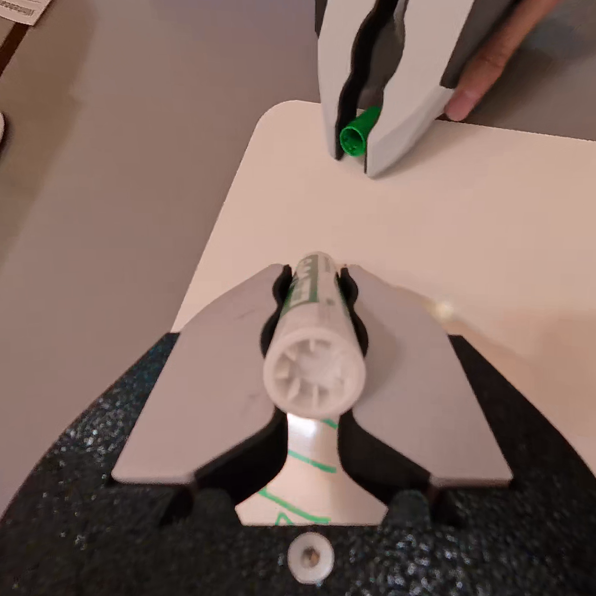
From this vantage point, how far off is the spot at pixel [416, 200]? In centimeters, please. 19.7
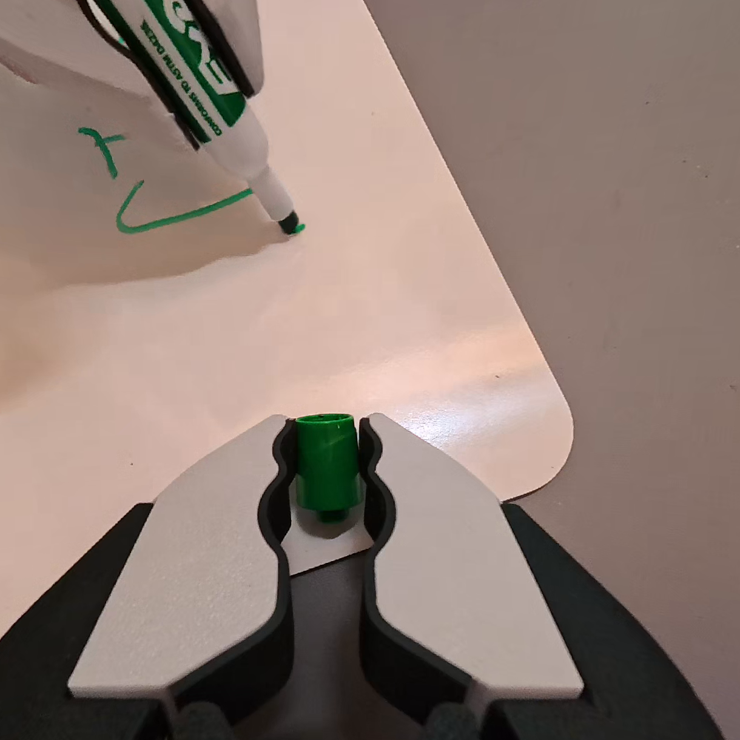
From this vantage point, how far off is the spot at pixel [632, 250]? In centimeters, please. 17.9
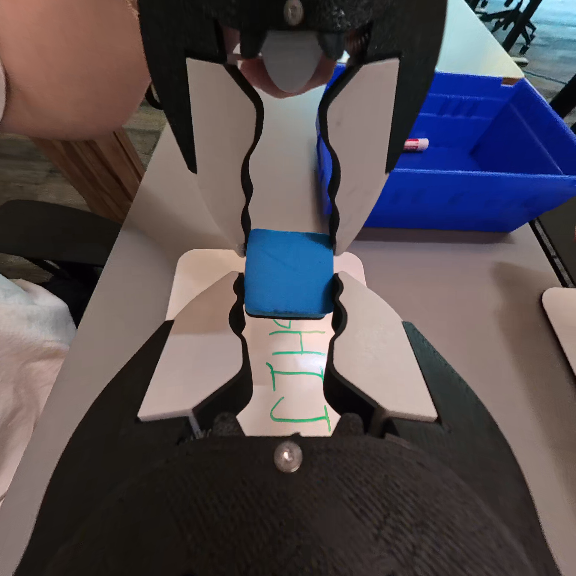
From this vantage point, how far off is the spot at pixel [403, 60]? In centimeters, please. 8.5
